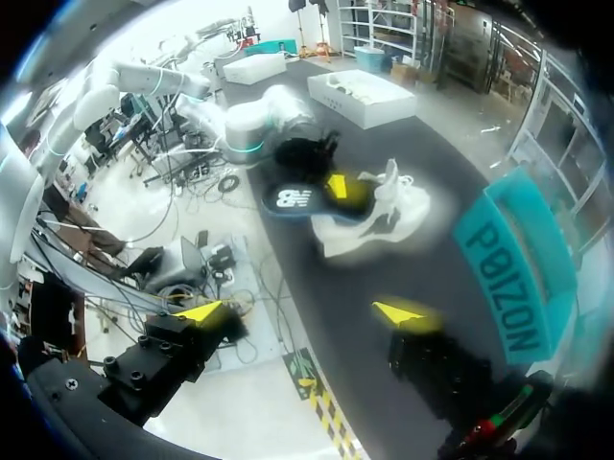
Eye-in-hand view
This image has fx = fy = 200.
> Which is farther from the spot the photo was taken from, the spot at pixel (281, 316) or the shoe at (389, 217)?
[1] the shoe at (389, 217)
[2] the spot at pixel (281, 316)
[2]
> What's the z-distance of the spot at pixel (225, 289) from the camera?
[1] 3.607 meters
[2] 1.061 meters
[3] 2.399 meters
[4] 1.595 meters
[2]
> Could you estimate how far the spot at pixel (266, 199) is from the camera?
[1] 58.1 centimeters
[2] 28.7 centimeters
[2]
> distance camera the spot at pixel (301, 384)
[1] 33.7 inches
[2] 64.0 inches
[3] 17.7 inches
[1]
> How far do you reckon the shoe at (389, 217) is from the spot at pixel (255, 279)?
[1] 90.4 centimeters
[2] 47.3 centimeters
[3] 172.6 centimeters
[1]
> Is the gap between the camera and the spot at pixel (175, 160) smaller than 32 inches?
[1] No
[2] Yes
[1]
